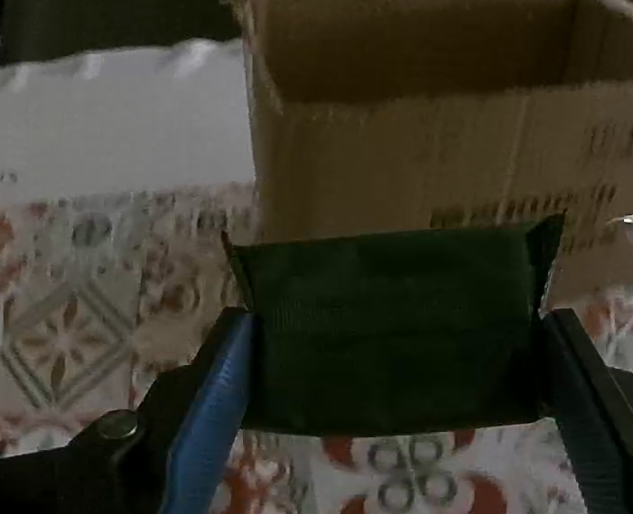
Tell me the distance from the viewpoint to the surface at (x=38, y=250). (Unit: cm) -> 37 cm.
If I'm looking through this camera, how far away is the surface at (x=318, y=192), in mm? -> 219 mm.
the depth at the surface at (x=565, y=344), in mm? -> 100 mm.
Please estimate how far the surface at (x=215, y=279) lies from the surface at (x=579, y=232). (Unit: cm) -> 22 cm.
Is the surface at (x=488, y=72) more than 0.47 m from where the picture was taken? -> No.
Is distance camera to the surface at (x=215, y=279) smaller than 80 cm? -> Yes.
